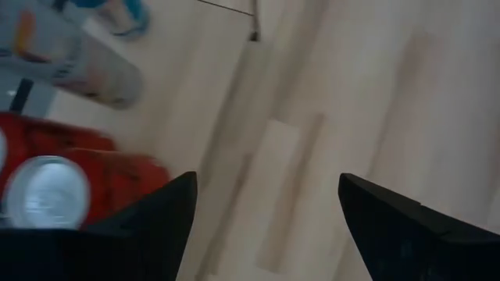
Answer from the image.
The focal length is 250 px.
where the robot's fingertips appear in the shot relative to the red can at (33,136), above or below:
Below
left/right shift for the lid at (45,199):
Left by 139 mm
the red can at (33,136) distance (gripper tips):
183 mm
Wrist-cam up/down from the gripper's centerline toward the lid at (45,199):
Down
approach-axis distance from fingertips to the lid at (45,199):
37 mm
